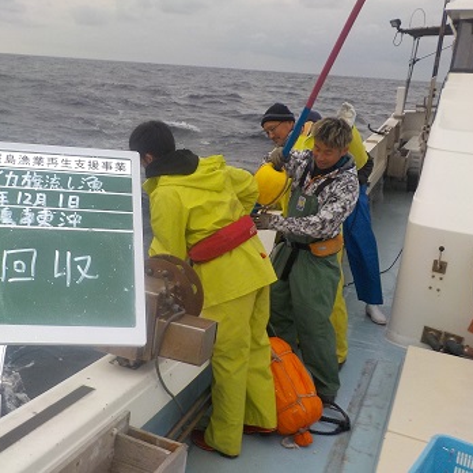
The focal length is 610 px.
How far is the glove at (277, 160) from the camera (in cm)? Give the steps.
Edges: (269, 153), (284, 168)
True size ≈ 11.2 cm
Apparent size = √((284 - 269)² + (168 - 153)²) = 21 px
Depth = focal length · true size / apparent size = 610 · 11.2 / 21 = 325.3 cm
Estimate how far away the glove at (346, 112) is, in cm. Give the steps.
Edges: (338, 110), (355, 124)
True size ≈ 13.8 cm
Apparent size = √((355 - 338)² + (124 - 110)²) = 22 px
Depth = focal length · true size / apparent size = 610 · 13.8 / 22 = 382.6 cm
